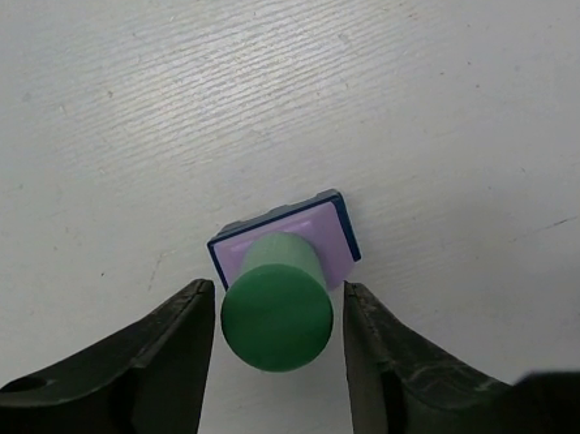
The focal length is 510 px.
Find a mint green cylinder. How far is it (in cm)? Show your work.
Location: (276, 312)
Endpoints: (223, 302), (330, 302)
Apparent size = 330 - 223 = 107 px
Physical size ~ 2.9 cm
Distance from the camera = focal length * physical size / apparent size = 510 * 2.9 / 107 = 13.8 cm
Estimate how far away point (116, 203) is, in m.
0.256
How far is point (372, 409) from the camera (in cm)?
9.7
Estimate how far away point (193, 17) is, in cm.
24.3
